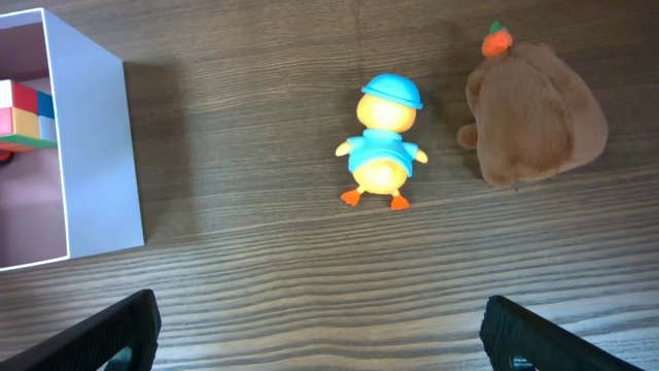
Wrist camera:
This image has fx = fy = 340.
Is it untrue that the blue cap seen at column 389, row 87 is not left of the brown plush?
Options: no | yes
yes

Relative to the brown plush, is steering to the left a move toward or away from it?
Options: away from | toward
away from

